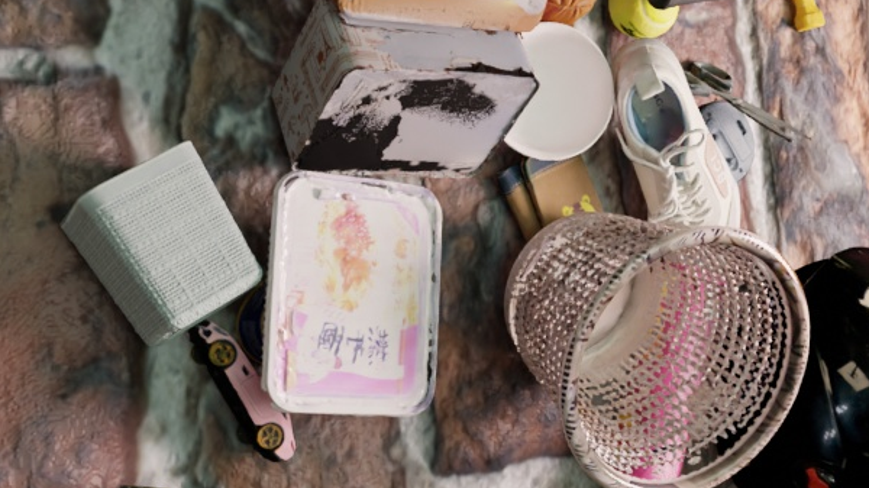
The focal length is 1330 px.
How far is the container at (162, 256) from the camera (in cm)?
93.8
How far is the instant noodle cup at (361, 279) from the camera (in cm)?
98.5
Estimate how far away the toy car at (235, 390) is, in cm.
98.8
